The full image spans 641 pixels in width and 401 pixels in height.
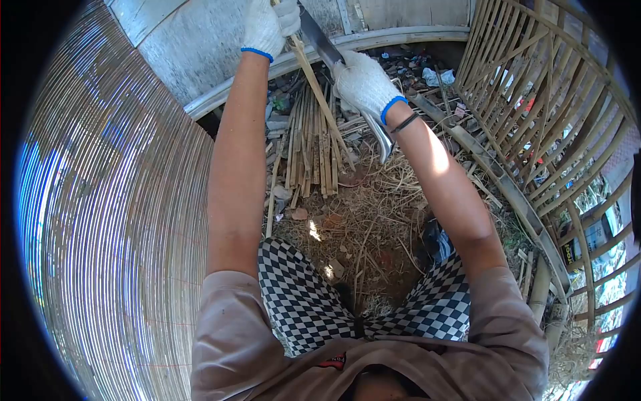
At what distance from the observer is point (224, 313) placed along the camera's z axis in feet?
0.59

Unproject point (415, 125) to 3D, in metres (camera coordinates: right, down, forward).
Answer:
(0.108, -0.097, 0.246)

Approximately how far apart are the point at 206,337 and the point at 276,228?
2.588ft

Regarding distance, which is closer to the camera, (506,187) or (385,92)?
(385,92)

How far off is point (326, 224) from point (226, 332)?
0.73m

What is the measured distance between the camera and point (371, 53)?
165.9 cm

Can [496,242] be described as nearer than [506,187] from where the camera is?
Yes

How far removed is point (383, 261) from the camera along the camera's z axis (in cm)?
76.5

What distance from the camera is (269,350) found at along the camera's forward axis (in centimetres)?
18.5

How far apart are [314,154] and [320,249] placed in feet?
1.57

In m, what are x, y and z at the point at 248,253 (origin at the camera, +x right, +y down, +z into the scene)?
(-0.111, 0.070, 0.242)

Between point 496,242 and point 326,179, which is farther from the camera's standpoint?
point 326,179

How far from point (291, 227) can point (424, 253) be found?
1.917ft

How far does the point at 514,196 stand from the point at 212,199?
1.06 meters

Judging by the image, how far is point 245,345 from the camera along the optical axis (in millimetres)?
164

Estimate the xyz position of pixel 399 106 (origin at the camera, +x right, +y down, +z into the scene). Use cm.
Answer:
(8.8, -12.4, 24.7)

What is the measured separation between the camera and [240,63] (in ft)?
0.71

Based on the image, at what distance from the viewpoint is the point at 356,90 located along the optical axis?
25.1 cm

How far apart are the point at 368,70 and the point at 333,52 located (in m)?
0.09

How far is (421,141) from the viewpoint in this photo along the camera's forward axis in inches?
9.99

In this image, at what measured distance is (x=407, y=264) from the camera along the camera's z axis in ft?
2.42
